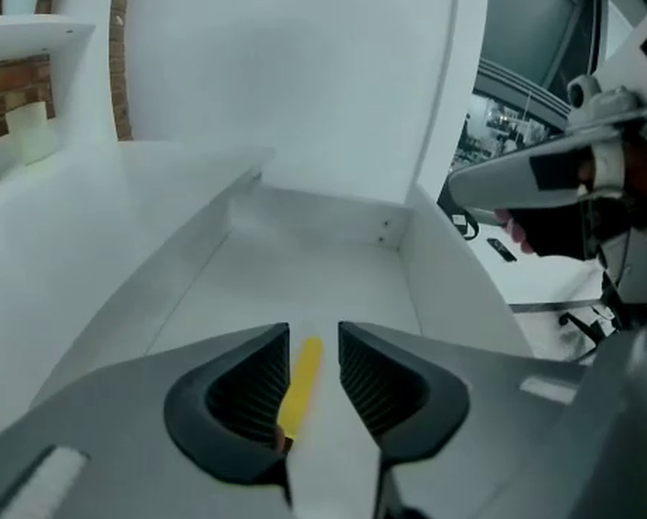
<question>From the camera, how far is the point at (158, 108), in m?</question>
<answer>approx. 0.508 meters</answer>
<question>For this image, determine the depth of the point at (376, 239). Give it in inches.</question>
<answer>approx. 14.4 inches</answer>
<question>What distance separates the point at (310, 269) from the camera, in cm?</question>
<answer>approx. 31.9 centimeters</answer>
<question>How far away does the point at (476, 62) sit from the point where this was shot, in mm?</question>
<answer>approx. 365 millimeters</answer>
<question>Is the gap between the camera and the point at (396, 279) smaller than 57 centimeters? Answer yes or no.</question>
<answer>yes</answer>
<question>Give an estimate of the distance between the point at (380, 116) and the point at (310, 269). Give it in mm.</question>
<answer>approx. 507 millimeters</answer>
